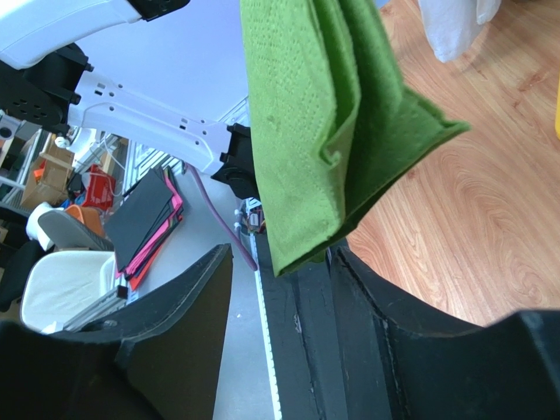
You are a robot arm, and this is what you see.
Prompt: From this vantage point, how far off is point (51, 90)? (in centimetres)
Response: 40.7cm

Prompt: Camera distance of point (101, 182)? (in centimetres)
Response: 333.6cm

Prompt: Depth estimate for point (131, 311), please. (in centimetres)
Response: 8.5cm

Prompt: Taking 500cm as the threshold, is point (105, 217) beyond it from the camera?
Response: nope

